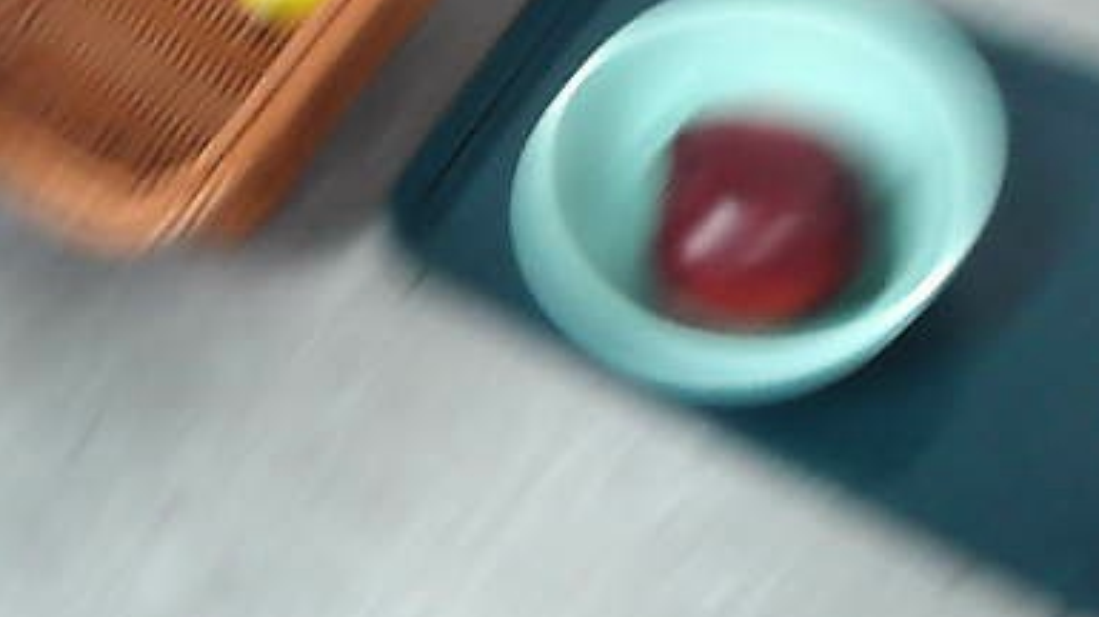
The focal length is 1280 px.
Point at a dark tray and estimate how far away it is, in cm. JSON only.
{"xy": [1083, 415], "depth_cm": 35.2}
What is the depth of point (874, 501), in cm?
35.5
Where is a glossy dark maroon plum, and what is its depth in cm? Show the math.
Position in the image: (757, 244)
Edges: (760, 121), (760, 327)
Size in the image = 327 - 121 = 206 px
True size ~ 5.8 cm
Distance from the camera = focal length * true size / size in the image = 1280 * 5.8 / 206 = 36.0 cm
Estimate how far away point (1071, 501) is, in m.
0.34
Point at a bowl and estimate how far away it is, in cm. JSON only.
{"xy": [840, 58], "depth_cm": 36.8}
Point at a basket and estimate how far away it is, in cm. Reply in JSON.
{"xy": [41, 9], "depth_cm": 49.8}
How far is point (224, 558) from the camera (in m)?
0.40
